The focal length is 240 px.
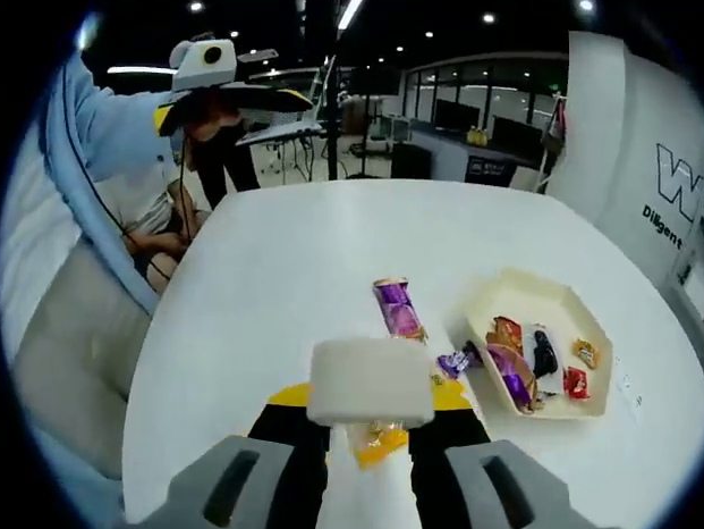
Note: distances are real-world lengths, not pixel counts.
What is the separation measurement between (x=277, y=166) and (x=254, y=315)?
13.177 feet

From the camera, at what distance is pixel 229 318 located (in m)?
0.24

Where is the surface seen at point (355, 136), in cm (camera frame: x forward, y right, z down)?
(439.7, 4.2, -260.4)

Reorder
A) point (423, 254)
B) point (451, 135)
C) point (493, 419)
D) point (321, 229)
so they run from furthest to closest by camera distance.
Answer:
point (451, 135)
point (321, 229)
point (423, 254)
point (493, 419)

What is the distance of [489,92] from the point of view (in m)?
2.81

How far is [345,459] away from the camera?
5.19 inches

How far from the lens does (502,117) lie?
2541 mm

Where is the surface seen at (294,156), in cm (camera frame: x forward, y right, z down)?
(378.7, -101.6, -188.5)

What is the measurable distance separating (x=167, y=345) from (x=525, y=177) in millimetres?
2657

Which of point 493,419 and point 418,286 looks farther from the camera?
point 418,286

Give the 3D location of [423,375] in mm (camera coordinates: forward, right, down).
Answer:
(68, 23, 35)

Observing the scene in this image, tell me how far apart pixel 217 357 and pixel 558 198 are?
2736mm

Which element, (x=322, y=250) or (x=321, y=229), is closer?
(x=322, y=250)

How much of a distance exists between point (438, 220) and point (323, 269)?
0.25 metres

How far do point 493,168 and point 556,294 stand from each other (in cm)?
207.3

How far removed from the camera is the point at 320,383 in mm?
68

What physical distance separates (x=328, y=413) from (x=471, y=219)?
1.567ft

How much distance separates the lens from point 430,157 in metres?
2.29

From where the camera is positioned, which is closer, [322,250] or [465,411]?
[465,411]

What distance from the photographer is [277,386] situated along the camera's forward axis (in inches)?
7.06

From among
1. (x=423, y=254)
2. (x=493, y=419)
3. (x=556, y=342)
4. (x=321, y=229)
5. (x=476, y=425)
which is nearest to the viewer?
(x=476, y=425)

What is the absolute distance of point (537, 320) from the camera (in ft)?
0.74

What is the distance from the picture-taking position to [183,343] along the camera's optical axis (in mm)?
205
